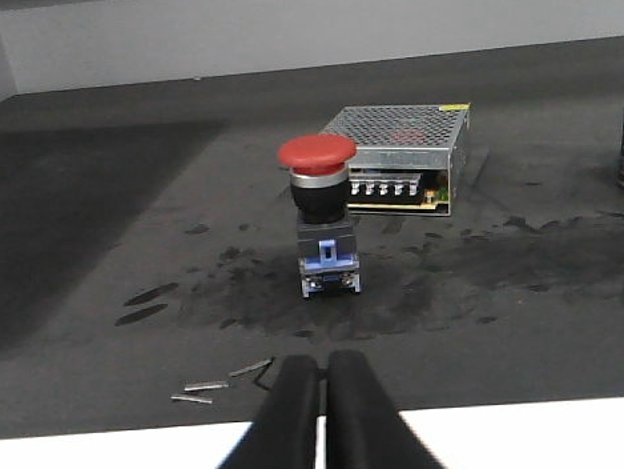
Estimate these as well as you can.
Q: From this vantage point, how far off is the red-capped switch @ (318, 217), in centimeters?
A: I'd estimate 32.1 cm.
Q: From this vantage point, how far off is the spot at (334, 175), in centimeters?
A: I'd estimate 31.1 cm.
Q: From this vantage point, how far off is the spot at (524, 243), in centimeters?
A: I'd estimate 36.7 cm.
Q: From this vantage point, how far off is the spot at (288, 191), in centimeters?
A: I'd estimate 48.1 cm.
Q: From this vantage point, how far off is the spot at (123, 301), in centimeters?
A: I'd estimate 35.4 cm.
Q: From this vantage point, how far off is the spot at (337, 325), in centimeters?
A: I'd estimate 31.1 cm.
